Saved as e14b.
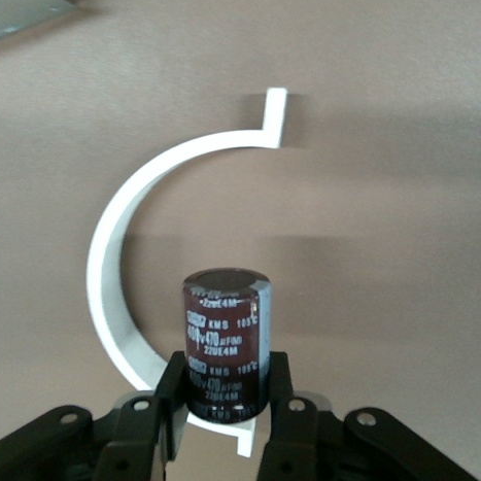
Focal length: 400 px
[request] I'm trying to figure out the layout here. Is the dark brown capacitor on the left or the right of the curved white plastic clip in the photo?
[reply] right
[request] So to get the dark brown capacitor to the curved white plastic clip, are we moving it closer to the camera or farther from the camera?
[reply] farther
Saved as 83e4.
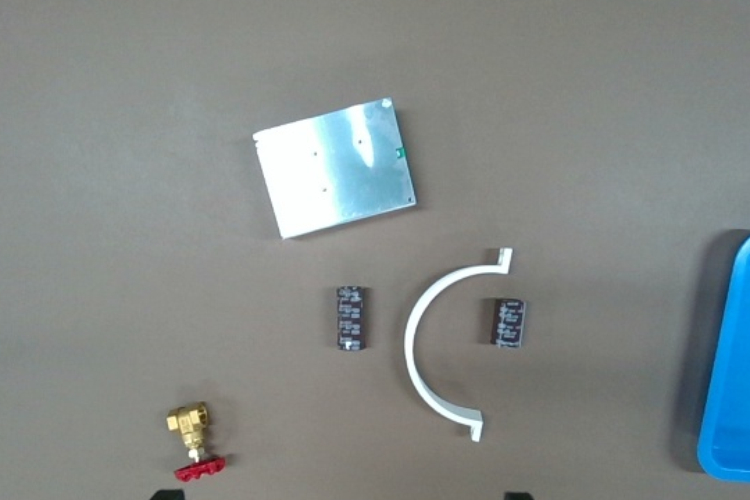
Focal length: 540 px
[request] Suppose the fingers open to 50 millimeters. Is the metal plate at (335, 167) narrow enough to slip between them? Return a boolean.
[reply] False
